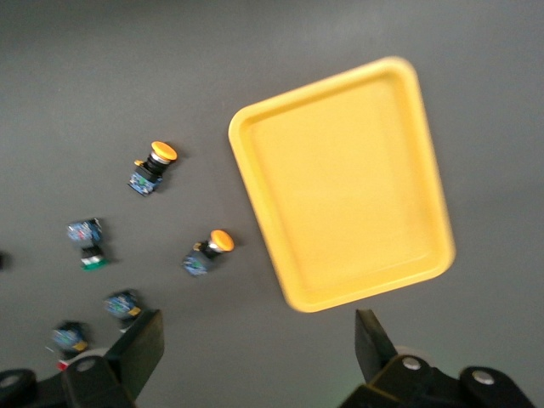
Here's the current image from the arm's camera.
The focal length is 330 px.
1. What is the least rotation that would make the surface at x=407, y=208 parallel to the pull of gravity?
90°.
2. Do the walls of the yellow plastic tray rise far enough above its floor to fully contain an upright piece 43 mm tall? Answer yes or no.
No.
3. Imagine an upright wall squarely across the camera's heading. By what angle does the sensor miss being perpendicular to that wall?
15°.
